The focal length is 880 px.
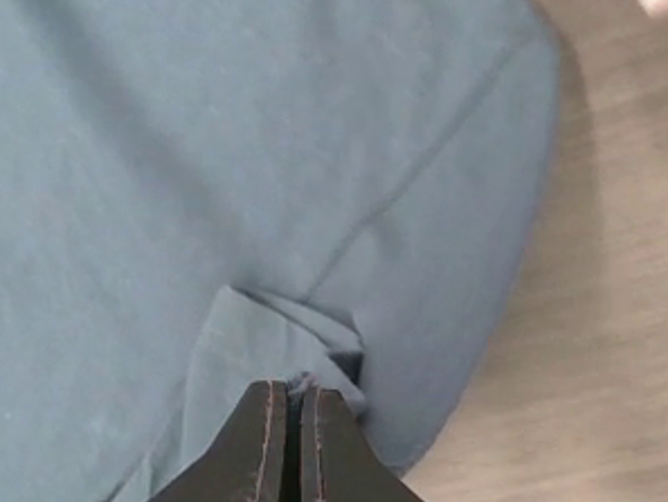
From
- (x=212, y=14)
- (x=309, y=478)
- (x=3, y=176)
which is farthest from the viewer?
(x=3, y=176)

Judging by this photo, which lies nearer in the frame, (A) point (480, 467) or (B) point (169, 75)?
(A) point (480, 467)

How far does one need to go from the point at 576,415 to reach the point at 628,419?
0.57 inches

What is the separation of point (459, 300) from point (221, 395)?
89 mm

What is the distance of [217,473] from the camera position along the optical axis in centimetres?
9.9

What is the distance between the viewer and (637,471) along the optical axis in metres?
0.252

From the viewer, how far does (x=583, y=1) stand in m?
0.270

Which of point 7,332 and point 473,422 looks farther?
point 7,332

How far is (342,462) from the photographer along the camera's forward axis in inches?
4.12

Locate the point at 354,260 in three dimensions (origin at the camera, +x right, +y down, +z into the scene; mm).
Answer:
(6, 3, 290)

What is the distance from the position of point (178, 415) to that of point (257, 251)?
0.065 m

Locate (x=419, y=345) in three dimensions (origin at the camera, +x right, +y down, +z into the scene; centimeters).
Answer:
(2.7, 3.0, 27.9)

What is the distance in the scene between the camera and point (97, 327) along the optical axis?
0.324 meters

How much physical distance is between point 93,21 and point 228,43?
0.060 m

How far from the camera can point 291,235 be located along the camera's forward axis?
29.9 centimetres

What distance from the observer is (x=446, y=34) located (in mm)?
285

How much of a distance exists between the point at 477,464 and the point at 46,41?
22.8 centimetres

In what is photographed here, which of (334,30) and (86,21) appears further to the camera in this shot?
(86,21)

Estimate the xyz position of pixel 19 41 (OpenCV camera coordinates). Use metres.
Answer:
(-0.125, -0.083, 0.349)

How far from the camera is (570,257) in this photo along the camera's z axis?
26.4 centimetres

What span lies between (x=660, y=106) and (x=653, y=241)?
0.039 meters

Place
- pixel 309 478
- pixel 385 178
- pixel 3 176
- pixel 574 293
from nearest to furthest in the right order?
pixel 309 478 → pixel 574 293 → pixel 385 178 → pixel 3 176

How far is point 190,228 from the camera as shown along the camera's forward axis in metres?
0.313
